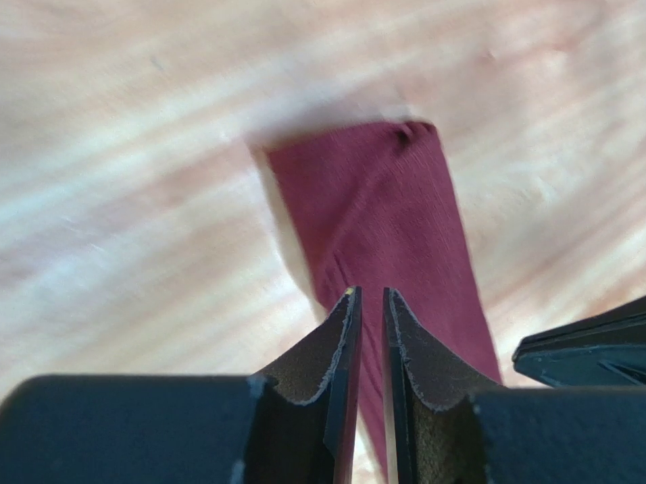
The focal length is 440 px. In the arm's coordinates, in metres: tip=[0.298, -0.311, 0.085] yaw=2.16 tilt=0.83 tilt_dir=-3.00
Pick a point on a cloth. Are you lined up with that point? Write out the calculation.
Cloth: at (363, 174)
Spot straight below the gripper: (309, 262)
Gap right in the picture ≈ 0.026 m
Gap up in the picture ≈ 0.043 m
Picture right, in the arm's axes = (cos(yaw), sin(yaw)) = (cos(2.16), sin(2.16)) = (-0.556, 0.831)
Picture up, in the arm's axes = (-sin(yaw), cos(yaw)) = (-0.831, -0.556)
Move = gap right · picture right + gap up · picture up = 0.026 · (-0.556, 0.831) + 0.043 · (-0.831, -0.556) = (-0.050, -0.002) m
New position = tip + move = (0.298, -0.311) + (-0.050, -0.002) = (0.248, -0.313) m
Distance to move = √((-0.050)² + (-0.002)²) = 0.050 m
Lined up (within 0.02 m)? 0.050 ≥ 0.02, so no
